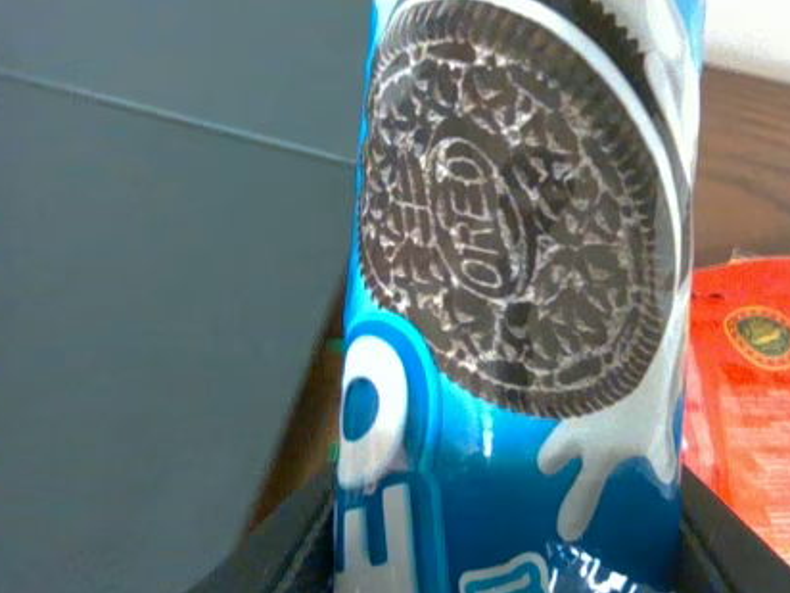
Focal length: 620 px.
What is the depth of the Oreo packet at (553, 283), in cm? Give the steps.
Physical size ≈ 4.0 cm
Endpoints: (350, 273), (689, 290)
Size in pixels = √((689 − 350)² + (290 − 273)²) = 339 px
Depth = focal length × physical size / size in pixels = 620 × 4.0 / 339 = 7.3 cm
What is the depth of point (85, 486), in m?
0.233
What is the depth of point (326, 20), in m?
0.269
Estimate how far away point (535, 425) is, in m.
0.065
